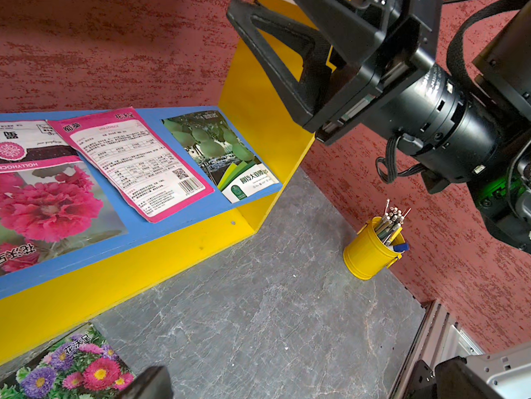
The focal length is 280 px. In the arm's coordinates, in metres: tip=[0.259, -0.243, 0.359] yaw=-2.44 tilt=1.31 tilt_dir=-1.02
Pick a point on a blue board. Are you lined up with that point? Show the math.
Blue board: at (9, 284)
Spot straight below the gripper: below the picture
Offset right in the picture ≈ -0.166 m
Offset up in the picture ≈ 0.100 m
Picture right, in the arm's axes = (cos(yaw), sin(yaw)) = (cos(-2.44), sin(-2.44)) = (-0.764, -0.645)
Picture up, in the arm's axes = (-sin(yaw), cos(yaw)) = (0.645, -0.764)
Move = offset right × picture right + offset up × picture up = -0.166 × (-0.764, -0.645) + 0.100 × (0.645, -0.764) = (0.191, 0.031) m
New position = tip + move = (0.259, -0.243) + (0.191, 0.031) = (0.450, -0.212) m
Length of the move = √(0.191² + 0.031²) = 0.193 m
Lined up (within 0.02 m)? 0.193 ≥ 0.02, so no
